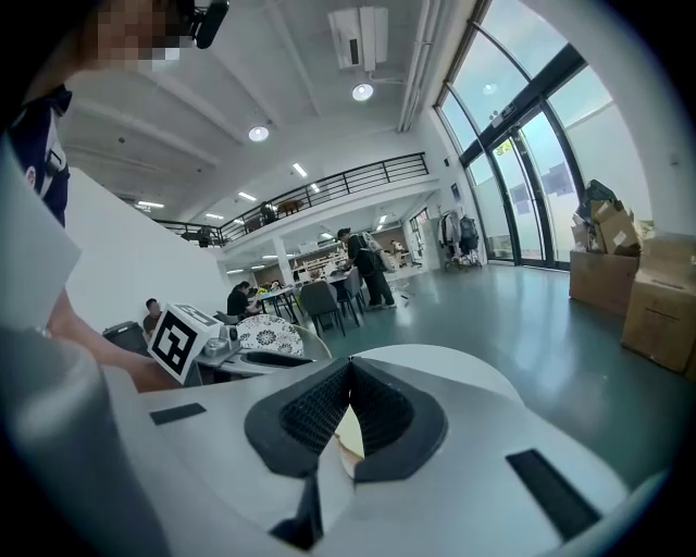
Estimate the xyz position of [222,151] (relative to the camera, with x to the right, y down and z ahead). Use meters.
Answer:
(-4.528, -4.496, 4.117)

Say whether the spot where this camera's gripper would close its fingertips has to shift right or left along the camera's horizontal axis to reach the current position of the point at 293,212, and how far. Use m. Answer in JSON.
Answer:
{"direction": "left", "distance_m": 1.928}

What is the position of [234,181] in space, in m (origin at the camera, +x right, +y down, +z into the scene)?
(-4.264, -3.585, 4.849)

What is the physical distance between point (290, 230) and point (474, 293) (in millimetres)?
4928

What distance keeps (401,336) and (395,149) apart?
556.4 cm

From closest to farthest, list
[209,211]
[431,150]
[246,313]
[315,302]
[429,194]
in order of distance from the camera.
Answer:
1. [315,302]
2. [246,313]
3. [431,150]
4. [429,194]
5. [209,211]

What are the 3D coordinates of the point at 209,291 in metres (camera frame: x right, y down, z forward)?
(-3.108, 0.293, 3.001)

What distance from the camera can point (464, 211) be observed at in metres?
3.17

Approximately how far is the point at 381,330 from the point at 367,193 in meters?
3.87

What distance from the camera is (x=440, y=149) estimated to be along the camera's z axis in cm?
338.0

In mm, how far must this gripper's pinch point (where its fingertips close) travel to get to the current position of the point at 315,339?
821

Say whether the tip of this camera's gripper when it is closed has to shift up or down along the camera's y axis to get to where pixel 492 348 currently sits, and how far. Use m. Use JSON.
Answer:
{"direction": "down", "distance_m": 0.586}

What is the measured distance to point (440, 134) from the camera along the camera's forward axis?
3.10 meters

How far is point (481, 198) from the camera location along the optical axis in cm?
303.6

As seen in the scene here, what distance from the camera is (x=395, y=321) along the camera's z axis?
2347mm

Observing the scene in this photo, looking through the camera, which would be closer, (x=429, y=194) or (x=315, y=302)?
(x=315, y=302)

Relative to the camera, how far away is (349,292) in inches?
91.45

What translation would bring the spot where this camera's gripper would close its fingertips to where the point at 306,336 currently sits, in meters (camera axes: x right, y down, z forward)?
(-0.241, 0.284, 0.790)

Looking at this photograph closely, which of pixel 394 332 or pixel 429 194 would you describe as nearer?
pixel 394 332

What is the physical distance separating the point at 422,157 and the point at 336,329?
5616 mm

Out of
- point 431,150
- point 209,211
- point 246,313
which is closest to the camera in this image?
point 246,313

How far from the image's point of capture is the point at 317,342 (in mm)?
849

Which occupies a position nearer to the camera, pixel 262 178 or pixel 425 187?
pixel 425 187

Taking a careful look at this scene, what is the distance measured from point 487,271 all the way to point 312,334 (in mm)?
3766

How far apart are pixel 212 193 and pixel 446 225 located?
26.746 feet

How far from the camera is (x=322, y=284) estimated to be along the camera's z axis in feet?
6.28

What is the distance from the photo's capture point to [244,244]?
509.2 cm
